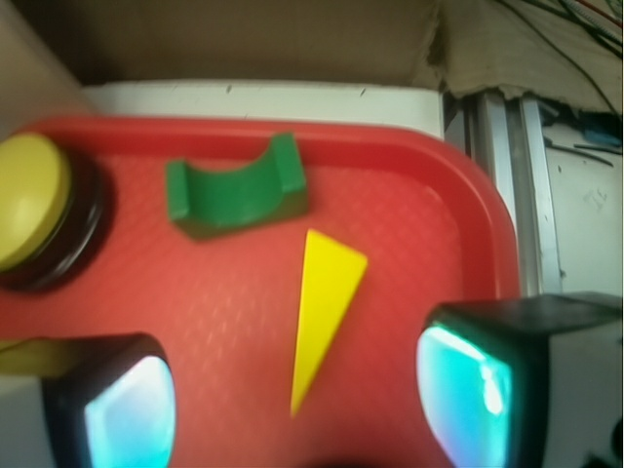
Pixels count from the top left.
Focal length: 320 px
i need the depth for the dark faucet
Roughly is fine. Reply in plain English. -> There isn't a dark faucet in this view.
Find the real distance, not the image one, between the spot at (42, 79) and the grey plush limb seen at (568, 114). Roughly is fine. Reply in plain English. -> I can't see the grey plush limb here.
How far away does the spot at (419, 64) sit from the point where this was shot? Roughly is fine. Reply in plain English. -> That's 7 inches.
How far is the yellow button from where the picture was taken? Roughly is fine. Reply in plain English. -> Somewhere near 6 inches.
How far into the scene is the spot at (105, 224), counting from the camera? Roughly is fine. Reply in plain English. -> The depth is 7 inches.
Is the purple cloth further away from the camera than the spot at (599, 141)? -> I can't spot any purple cloth.
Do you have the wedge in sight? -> Yes
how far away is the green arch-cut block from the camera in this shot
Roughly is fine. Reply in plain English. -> Approximately 6 inches.
